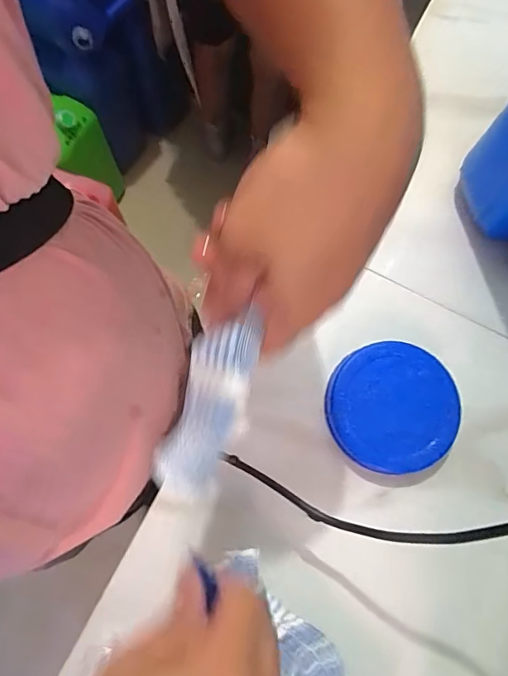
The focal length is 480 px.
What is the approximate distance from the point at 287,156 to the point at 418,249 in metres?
0.362

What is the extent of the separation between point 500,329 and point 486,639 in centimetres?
28.0

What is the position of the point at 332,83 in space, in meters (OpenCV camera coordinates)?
(0.031, -0.101, 0.188)

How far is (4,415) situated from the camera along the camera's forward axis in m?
0.262

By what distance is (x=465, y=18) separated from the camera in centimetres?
59.0

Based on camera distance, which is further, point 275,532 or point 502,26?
point 502,26

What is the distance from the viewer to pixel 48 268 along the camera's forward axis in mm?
280

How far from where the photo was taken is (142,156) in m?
1.523

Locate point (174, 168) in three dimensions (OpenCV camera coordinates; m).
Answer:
(-0.248, -0.528, 1.478)

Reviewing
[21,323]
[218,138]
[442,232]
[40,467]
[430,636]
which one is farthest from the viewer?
[218,138]

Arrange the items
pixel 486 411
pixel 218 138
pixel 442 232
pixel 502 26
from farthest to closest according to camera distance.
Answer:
pixel 218 138 > pixel 502 26 > pixel 442 232 > pixel 486 411

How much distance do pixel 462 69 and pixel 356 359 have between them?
15.52 inches

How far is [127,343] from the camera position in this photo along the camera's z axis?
33.9 cm

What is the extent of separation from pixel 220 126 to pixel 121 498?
115.3cm

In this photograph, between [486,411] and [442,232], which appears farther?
[442,232]

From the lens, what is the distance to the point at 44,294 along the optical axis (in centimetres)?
27.4

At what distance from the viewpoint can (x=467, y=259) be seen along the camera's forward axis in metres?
0.502

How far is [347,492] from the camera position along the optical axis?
1.435ft

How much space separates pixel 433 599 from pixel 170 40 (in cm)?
111.0

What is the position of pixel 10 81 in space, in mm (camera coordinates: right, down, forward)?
(-107, -112, 208)

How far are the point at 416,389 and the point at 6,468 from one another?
1.102 ft

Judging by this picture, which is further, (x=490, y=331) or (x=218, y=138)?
(x=218, y=138)

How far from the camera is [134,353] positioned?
34.4cm
